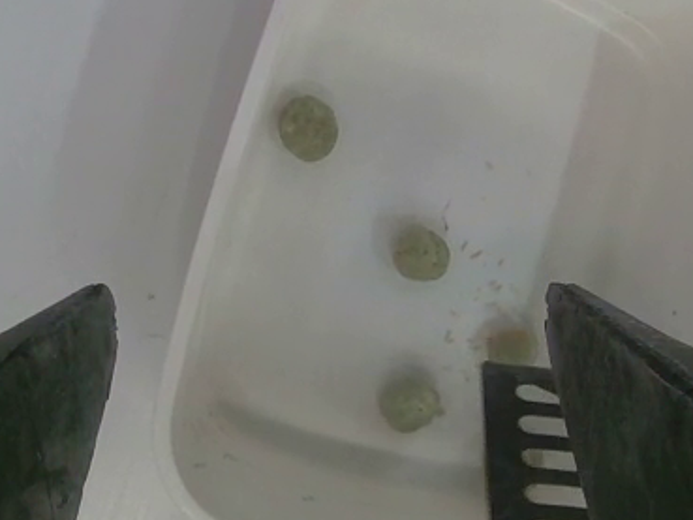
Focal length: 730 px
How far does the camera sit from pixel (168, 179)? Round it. 40 cm
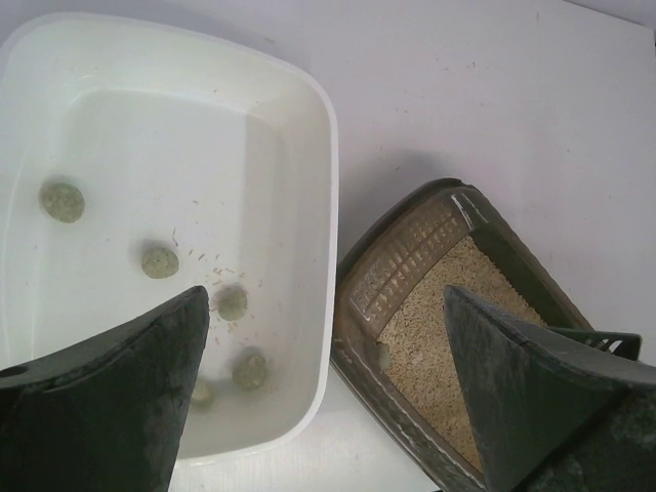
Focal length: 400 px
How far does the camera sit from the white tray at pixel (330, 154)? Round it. 38 cm
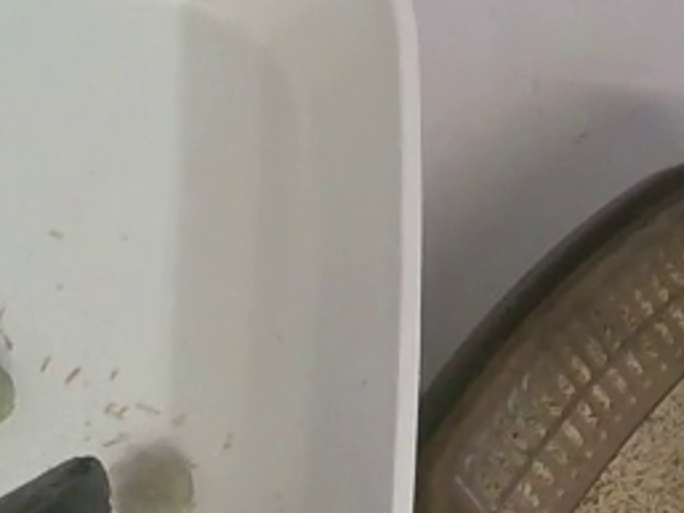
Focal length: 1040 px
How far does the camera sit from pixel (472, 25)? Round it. 49 cm
